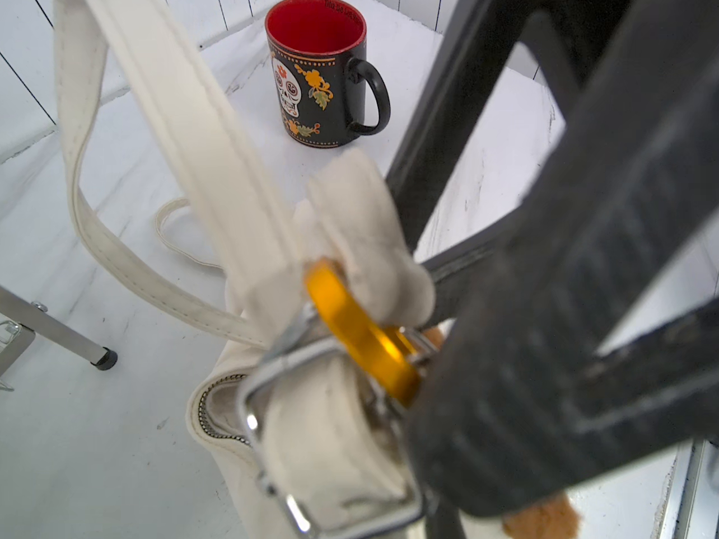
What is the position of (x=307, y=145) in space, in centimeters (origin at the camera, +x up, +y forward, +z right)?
(13.5, 44.7, -5.9)

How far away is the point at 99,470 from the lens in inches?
11.25

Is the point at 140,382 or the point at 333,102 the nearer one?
the point at 140,382

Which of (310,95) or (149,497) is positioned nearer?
(149,497)

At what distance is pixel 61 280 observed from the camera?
14.01 inches

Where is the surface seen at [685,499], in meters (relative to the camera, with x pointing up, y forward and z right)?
(-0.176, 0.285, 0.266)

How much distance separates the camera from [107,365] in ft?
1.042

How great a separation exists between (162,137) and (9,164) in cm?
47.8

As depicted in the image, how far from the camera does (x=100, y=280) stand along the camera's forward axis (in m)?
0.357

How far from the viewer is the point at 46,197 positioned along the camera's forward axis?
39.8 centimetres

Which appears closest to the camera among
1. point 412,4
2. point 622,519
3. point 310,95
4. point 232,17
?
point 622,519

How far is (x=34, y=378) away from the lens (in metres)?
0.315

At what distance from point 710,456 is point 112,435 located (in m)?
0.486

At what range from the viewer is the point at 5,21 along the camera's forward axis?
0.398 meters

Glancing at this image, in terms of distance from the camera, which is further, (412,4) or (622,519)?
(412,4)

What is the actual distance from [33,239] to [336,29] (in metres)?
0.355

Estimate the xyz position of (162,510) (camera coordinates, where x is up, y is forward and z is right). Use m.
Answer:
(-0.157, 0.275, -0.136)

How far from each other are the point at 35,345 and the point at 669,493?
52.6 cm

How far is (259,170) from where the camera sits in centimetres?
6.7

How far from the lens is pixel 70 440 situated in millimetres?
295

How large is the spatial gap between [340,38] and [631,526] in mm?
505

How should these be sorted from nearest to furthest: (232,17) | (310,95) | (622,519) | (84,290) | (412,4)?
(622,519) → (84,290) → (310,95) → (232,17) → (412,4)

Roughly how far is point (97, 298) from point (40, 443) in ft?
0.360
